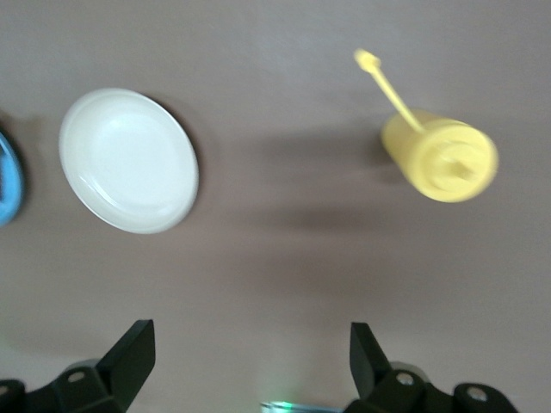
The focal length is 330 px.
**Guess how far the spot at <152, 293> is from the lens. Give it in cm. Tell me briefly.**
The depth is 56.0 centimeters.

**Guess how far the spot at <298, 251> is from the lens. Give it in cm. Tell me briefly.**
The depth is 48.9 centimeters.

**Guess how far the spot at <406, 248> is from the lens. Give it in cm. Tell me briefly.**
The depth is 46.2 centimeters.

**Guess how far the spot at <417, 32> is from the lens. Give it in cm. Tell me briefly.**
The depth is 36.9 centimeters.

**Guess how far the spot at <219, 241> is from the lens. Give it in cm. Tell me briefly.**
The depth is 50.3 centimeters.

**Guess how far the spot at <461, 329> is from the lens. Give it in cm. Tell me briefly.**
The depth is 49.4 centimeters.

